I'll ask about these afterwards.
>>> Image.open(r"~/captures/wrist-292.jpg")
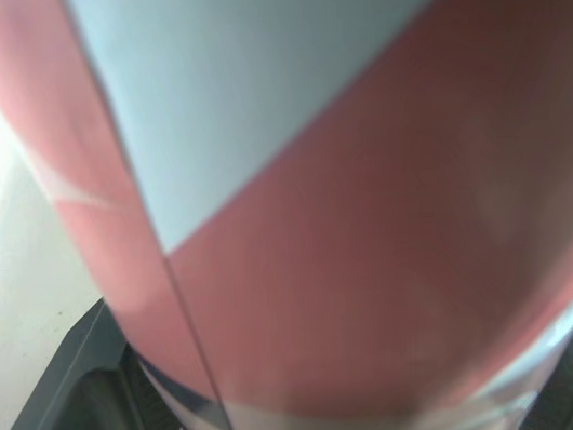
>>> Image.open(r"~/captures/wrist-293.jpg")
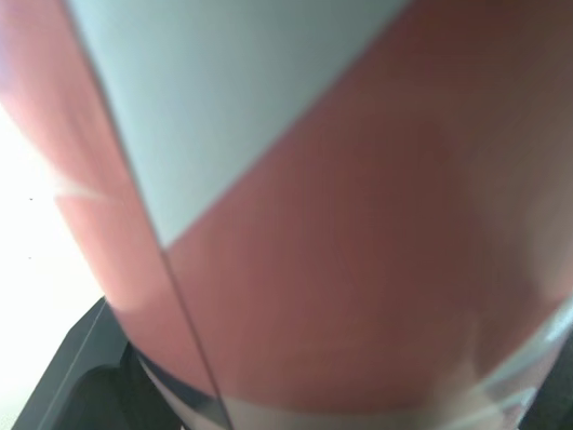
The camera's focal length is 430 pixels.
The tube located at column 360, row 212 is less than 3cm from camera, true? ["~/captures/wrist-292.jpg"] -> No.
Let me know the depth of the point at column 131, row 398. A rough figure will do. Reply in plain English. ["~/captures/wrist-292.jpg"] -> 6cm or so.
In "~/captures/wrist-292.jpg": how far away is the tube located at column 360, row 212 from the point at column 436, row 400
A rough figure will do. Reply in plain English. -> I'd say 3cm.
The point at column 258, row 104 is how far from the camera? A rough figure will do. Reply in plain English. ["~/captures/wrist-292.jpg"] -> Somewhere near 4cm.
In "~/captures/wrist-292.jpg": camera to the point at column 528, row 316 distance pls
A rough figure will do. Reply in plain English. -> It's roughly 5cm from the lens.
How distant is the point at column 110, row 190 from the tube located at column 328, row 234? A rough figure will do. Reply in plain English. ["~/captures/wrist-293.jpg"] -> Straight line: 3cm.
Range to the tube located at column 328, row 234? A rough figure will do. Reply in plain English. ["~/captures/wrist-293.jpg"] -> The camera is 5cm from the tube located at column 328, row 234.
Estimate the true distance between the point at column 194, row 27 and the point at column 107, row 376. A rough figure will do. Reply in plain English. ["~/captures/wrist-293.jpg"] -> I get 5cm.
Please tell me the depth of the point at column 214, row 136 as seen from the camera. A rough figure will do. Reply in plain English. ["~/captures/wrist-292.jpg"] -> It's 4cm away.
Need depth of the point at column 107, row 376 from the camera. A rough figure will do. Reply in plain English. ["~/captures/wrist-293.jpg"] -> Depth: 6cm.
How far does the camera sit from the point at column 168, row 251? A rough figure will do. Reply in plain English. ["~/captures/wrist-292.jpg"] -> Roughly 5cm.
